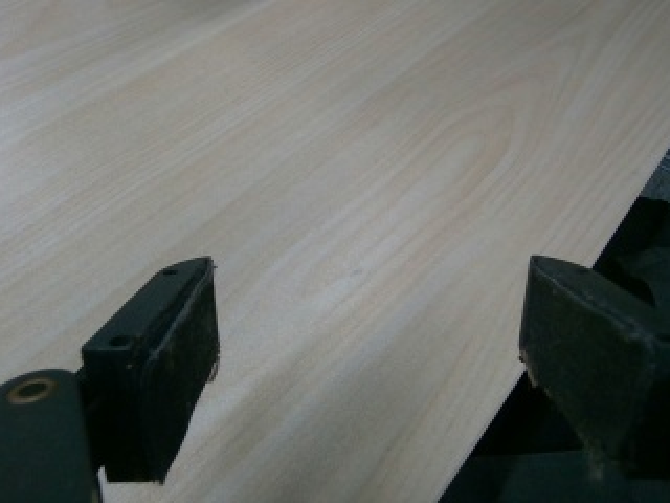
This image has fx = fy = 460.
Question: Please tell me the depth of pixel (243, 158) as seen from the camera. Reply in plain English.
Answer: About 6.9 in from the camera.

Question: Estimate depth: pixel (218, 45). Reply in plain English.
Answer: 8.4 in or so.

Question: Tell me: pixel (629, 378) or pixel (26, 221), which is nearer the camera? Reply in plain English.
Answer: Pixel (629, 378) is closest.

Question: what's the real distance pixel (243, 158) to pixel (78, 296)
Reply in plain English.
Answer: Around 3.0 in.

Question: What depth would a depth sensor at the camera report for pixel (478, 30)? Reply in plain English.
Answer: The camera is 9.2 in from pixel (478, 30).

